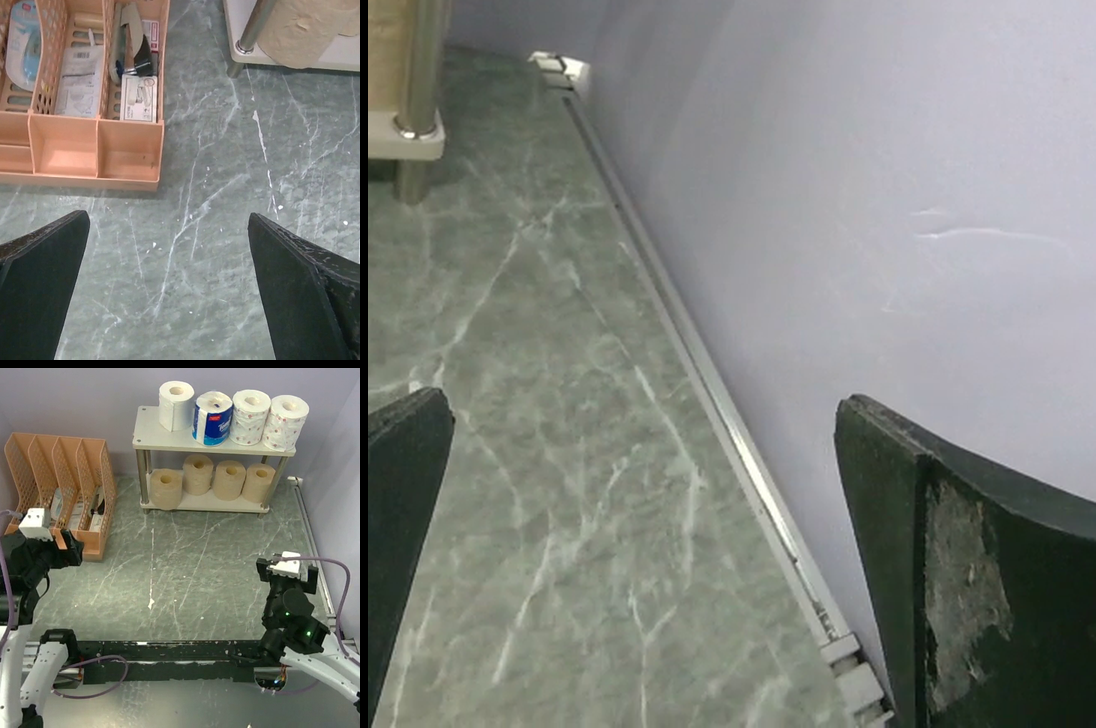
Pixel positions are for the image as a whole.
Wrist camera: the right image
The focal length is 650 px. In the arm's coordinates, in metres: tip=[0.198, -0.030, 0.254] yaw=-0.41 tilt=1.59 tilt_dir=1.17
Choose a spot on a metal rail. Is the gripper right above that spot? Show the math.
Metal rail: at (704, 398)
Where the gripper would land: (501, 662)
Offset right in the picture: about 0.118 m
Offset up in the picture: about 0.194 m
Picture right, in the arm's axes = (cos(yaw), sin(yaw)) = (cos(-0.41), sin(-0.41)) = (0.917, -0.399)
Picture up, in the arm's axes = (-sin(yaw), cos(yaw)) = (0.399, 0.917)
Move = offset right * picture right + offset up * picture up = 0.118 * (0.917, -0.399) + 0.194 * (0.399, 0.917) = (0.186, 0.131) m
New position = tip + move = (0.198, -0.030) + (0.186, 0.131) = (0.384, 0.101) m
Length of the move = sqrt(0.186^2 + 0.131^2) = 0.228 m
Lined up (within 0.02 m)? 0.228 >= 0.02, so no
